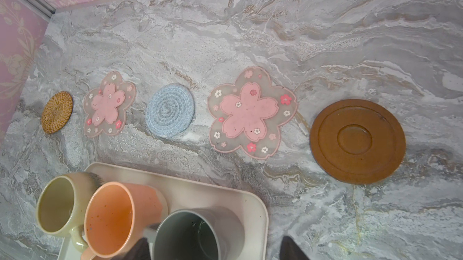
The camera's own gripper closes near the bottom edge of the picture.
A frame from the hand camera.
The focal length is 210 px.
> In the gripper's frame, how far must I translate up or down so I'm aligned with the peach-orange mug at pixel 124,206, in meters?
The up/down offset of the peach-orange mug at pixel 124,206 from the tool axis, in the gripper's own frame, is 0.182 m down.
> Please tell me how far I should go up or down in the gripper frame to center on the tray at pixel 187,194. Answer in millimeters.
The gripper's vertical error to the tray at pixel 187,194, expressed in its own frame, is 157 mm down.
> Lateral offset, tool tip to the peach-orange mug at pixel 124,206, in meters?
Measured sideways from the fingers, the position of the peach-orange mug at pixel 124,206 is 0.150 m left.
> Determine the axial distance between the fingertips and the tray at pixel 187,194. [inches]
The approach-axis offset between the TCP and the tray at pixel 187,194 is 8.1 in.
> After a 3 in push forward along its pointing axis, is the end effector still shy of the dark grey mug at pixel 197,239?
Yes.
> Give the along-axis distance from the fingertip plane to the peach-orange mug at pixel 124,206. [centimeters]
To be level with the peach-orange mug at pixel 124,206, the gripper must still advance 20.4 cm.
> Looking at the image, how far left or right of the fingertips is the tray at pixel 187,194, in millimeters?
With respect to the gripper tips, the lateral displacement of the tray at pixel 187,194 is 39 mm left.
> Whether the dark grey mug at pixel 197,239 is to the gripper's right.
No.
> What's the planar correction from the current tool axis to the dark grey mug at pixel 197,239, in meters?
The sideways and vertical offset from the gripper's axis to the dark grey mug at pixel 197,239 is 0.020 m left and 0.188 m down.
